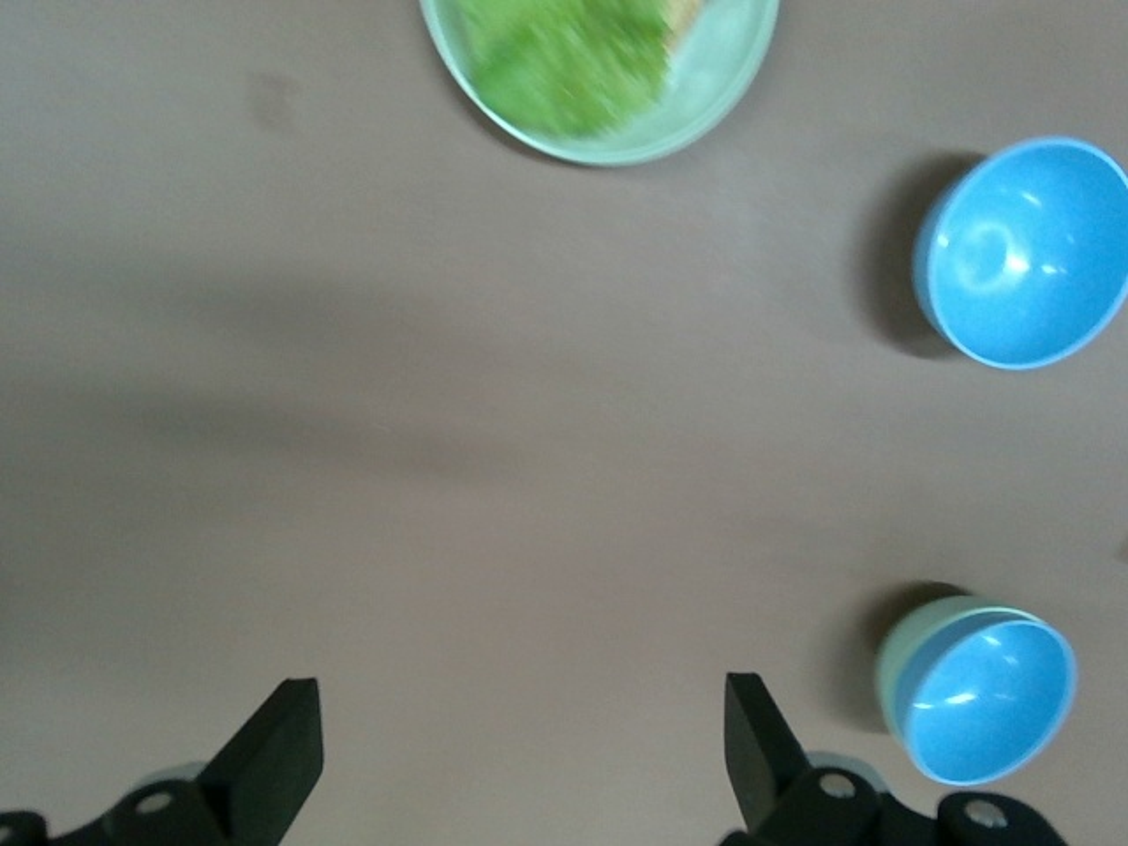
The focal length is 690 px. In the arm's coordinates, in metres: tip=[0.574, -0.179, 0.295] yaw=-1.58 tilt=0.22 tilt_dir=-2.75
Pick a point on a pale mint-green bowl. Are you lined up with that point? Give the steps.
Pale mint-green bowl: pixel (910, 653)
Spot straight below the gripper: (513, 392)
Error right in the picture ≈ 0.271 m
Error up in the picture ≈ -0.187 m
Picture right, in the arm's axes = (cos(yaw), sin(yaw)) = (cos(-1.58), sin(-1.58)) = (-0.009, -1.000)
Picture up, in the arm's axes = (-sin(yaw), cos(yaw)) = (1.000, -0.009)
Move = error right × picture right + error up × picture up = 0.271 × (-0.009, -1.000) + (-0.187) × (1.000, -0.009) = (-0.189, -0.269) m
New position = tip + move = (0.574, -0.179) + (-0.189, -0.269) = (0.385, -0.448) m
Distance to move = √((-0.189)² + (-0.269)²) = 0.329 m
Lined up (within 0.02 m)? 0.329 ≥ 0.02, so no
